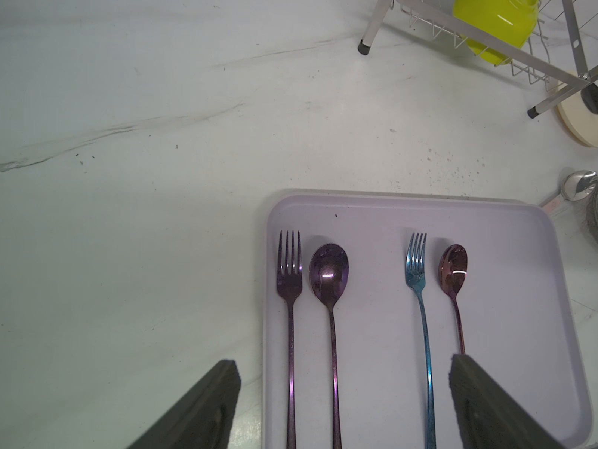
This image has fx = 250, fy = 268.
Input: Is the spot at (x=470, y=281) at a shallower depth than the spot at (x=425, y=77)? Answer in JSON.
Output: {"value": true}
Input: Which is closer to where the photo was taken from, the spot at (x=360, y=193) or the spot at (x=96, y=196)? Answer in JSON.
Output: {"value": "spot at (x=96, y=196)"}
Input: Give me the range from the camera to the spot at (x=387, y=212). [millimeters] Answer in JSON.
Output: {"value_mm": 281}
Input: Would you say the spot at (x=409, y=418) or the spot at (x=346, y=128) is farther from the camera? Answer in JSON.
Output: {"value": "spot at (x=346, y=128)"}
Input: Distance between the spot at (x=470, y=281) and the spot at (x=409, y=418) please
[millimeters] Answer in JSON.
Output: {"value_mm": 156}
